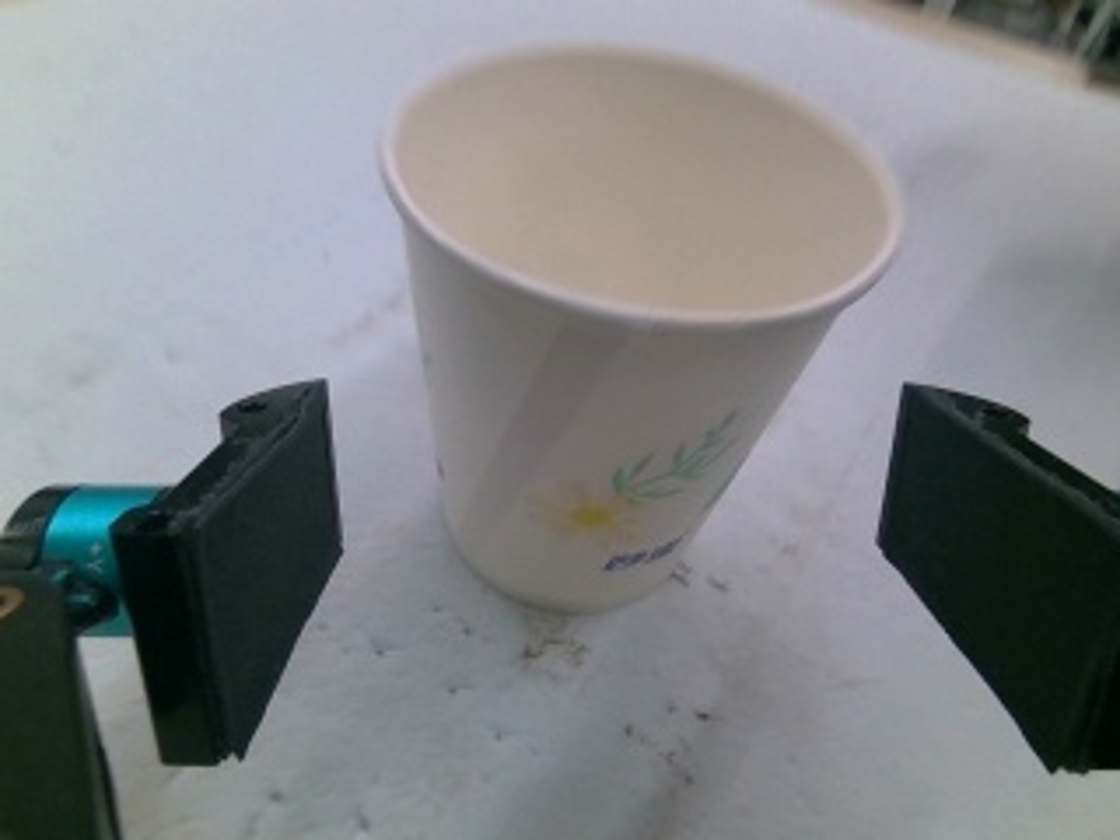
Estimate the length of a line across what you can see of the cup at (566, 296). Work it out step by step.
True size ~ 8.1 cm
Edge pixels: (442, 473), (725, 73)
Size in the image = sqrt((725 - 442)**2 + (473 - 73)**2) = 490 px
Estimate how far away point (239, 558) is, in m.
0.075
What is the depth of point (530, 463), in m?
0.110
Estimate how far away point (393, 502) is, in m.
0.158
